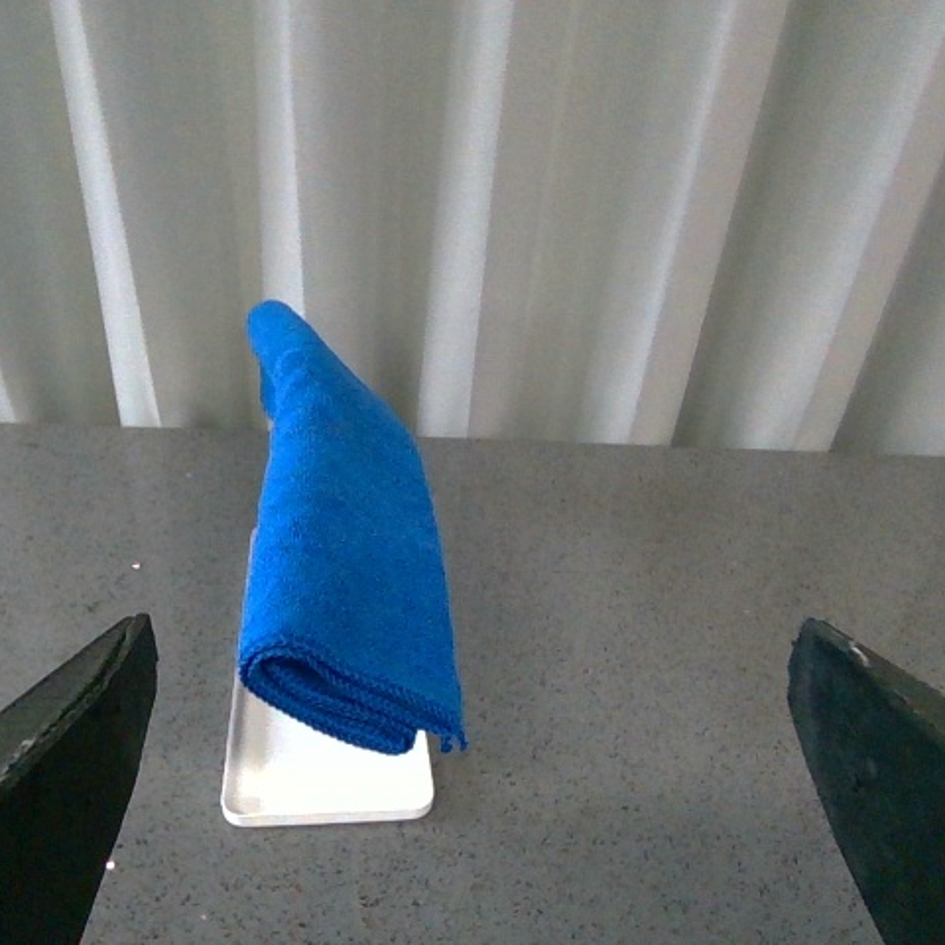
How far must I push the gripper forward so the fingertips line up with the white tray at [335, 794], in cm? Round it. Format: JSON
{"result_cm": 19}
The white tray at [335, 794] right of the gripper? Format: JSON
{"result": false}
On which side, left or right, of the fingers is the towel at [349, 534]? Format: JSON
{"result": "left"}
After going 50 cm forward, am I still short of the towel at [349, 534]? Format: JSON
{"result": false}
